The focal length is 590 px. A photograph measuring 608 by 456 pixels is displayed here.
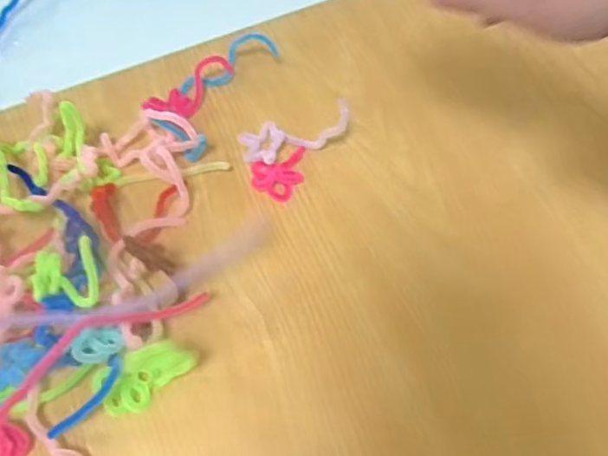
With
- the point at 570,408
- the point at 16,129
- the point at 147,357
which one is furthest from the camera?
the point at 16,129

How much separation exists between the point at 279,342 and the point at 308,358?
0.079 feet

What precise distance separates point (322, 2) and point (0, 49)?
322 mm

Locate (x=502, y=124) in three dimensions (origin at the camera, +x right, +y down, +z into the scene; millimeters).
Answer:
(173, -90, 513)

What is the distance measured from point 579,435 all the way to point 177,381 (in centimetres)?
27.3

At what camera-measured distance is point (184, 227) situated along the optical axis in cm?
47.2

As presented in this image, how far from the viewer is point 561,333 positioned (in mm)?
422

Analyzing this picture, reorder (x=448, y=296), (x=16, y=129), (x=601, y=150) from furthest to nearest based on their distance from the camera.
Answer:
(x=16, y=129) → (x=601, y=150) → (x=448, y=296)

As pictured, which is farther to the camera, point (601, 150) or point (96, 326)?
point (601, 150)

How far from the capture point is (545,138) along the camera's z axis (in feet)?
1.640

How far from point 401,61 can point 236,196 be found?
204 millimetres

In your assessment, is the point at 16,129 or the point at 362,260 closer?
the point at 362,260

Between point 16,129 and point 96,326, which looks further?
point 16,129

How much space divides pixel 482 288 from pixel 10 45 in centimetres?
50.0

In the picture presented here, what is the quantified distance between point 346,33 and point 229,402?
35.9cm

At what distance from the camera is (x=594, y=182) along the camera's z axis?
18.76 inches

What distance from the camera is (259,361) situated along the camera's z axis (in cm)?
42.0

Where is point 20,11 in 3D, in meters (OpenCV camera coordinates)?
(-0.283, -0.216, 0.590)

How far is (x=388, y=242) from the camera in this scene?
461mm

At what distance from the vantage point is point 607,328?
423mm

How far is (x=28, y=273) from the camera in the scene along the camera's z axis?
43.3cm

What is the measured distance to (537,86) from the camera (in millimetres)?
529

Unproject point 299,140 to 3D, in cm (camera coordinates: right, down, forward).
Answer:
(-0.4, -7.4, 50.1)
